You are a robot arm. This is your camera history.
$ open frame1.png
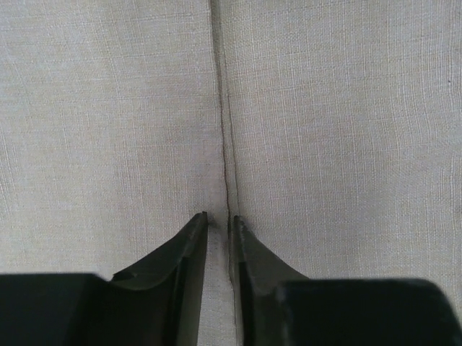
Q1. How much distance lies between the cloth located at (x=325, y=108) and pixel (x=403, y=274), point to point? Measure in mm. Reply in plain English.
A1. Looks like 98 mm.

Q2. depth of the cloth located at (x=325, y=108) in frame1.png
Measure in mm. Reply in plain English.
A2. About 138 mm from the camera.

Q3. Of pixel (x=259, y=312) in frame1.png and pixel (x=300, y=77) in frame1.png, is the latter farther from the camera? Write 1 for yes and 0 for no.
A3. 1

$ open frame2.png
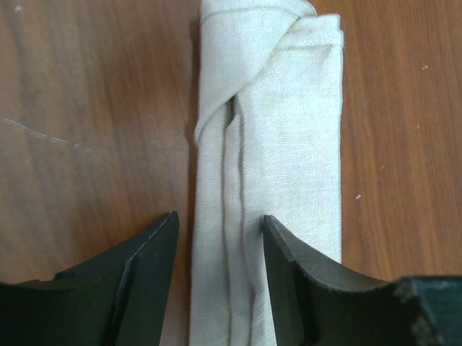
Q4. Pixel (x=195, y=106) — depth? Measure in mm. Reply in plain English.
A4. 158 mm.

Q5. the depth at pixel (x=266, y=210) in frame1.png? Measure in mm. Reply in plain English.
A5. Pixel (x=266, y=210) in frame1.png sits about 151 mm away.

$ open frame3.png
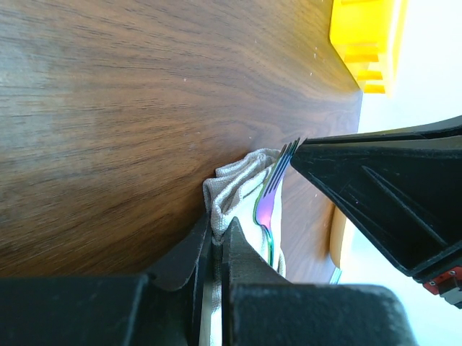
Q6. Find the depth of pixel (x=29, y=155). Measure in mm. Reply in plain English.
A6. That's 74 mm.

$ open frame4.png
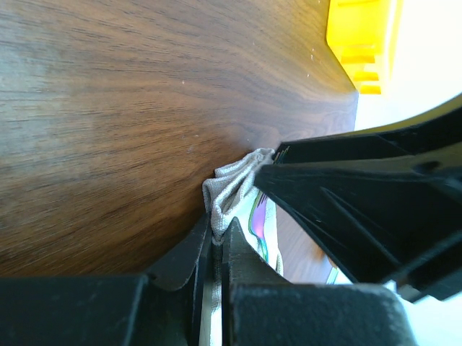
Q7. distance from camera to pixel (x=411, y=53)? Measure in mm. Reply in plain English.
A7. Close to 634 mm.

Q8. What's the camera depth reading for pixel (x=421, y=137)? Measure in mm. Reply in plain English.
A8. Roughly 145 mm.

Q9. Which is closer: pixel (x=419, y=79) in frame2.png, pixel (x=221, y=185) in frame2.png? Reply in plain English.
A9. Pixel (x=221, y=185) in frame2.png, I think.

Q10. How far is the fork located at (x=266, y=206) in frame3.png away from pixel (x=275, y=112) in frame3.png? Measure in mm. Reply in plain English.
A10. approx 80 mm

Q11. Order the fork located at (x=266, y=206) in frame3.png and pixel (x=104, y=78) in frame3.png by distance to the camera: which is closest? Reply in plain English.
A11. It looks like pixel (x=104, y=78) in frame3.png is nearer.

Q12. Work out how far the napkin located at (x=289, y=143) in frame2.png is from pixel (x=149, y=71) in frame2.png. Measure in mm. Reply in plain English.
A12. About 84 mm apart.

